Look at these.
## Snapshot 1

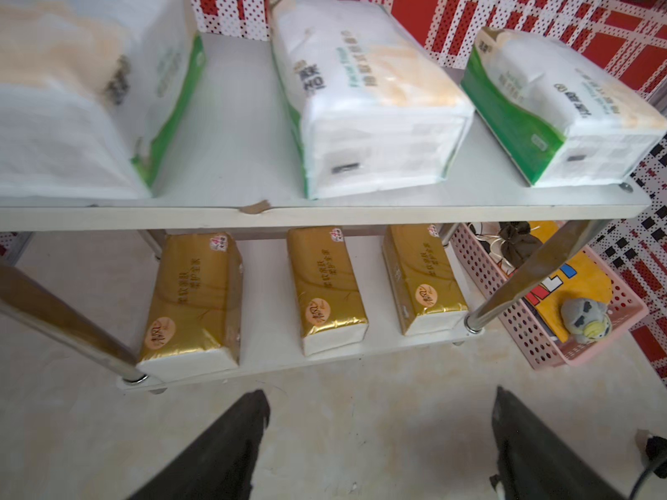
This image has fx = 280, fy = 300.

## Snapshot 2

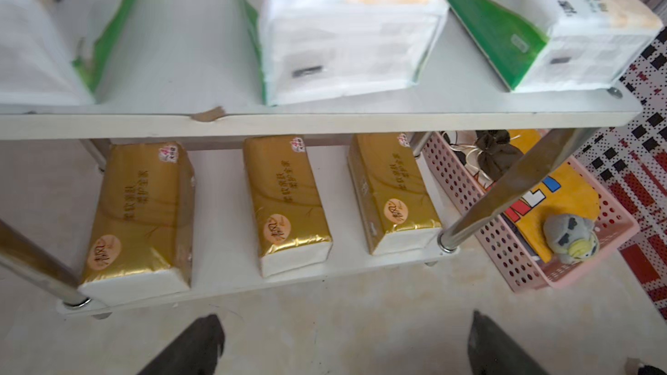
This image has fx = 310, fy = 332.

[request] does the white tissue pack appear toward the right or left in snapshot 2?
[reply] right
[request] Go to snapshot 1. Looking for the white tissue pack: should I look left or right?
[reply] right
